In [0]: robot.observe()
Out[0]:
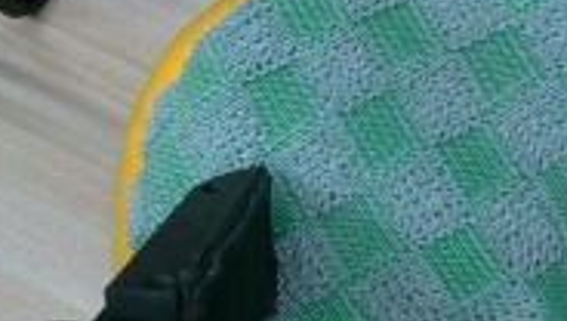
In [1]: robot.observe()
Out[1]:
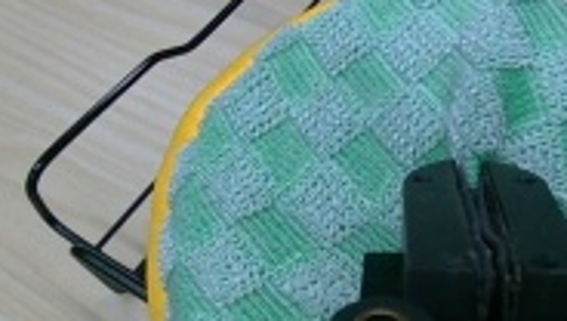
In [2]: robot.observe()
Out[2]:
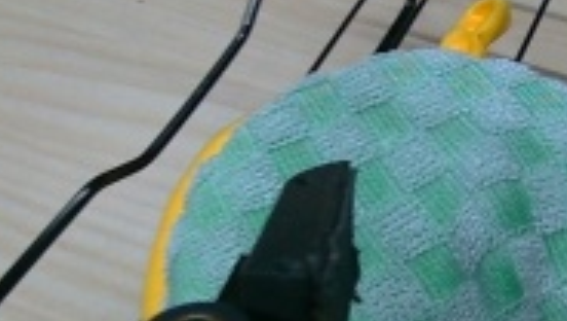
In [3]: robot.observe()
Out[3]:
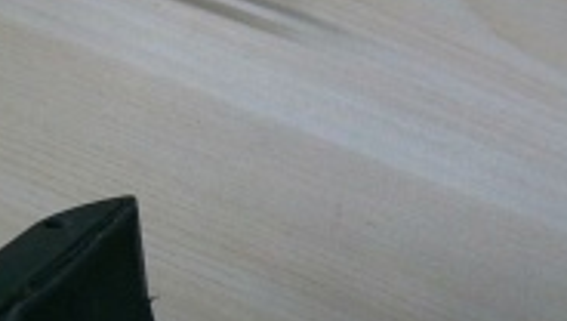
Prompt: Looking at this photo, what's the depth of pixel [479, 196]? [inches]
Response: about 7 inches

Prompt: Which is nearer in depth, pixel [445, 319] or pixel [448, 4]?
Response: pixel [445, 319]

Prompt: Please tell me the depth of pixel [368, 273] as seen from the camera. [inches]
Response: about 7 inches

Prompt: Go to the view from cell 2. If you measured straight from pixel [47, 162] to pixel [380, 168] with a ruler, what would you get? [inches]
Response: about 6 inches

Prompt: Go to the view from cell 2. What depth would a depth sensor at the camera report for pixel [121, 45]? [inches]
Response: about 11 inches

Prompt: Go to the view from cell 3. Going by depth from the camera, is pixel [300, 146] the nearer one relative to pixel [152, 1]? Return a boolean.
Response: true

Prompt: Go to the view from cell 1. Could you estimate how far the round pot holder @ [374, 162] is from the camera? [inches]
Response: about 5 inches

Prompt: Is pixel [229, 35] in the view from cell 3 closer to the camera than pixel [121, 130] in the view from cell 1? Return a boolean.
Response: true

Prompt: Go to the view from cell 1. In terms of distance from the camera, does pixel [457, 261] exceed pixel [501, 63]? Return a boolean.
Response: false

